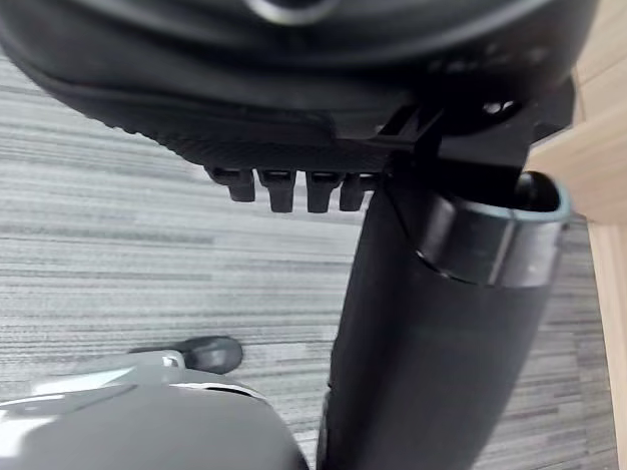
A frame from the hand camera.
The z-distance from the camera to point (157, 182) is 23.2 inches.
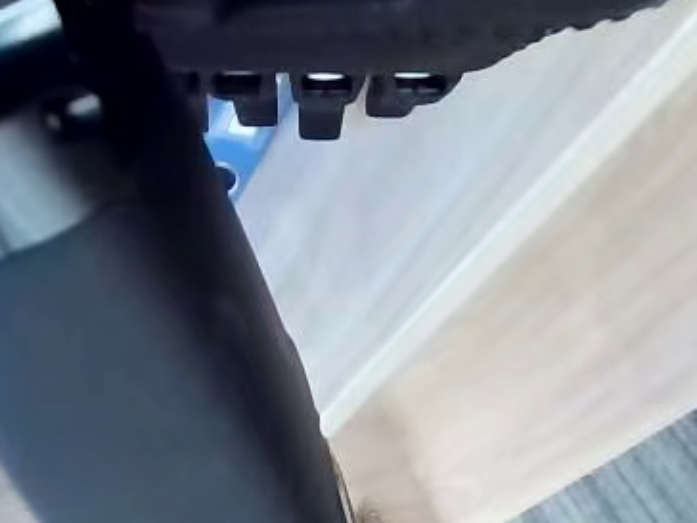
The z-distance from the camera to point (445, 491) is 30.2 inches.
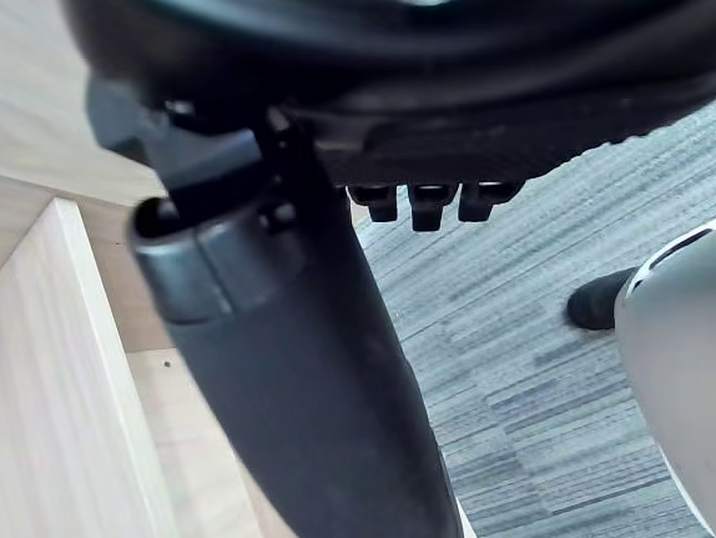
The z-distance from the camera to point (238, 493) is 27.8 inches.
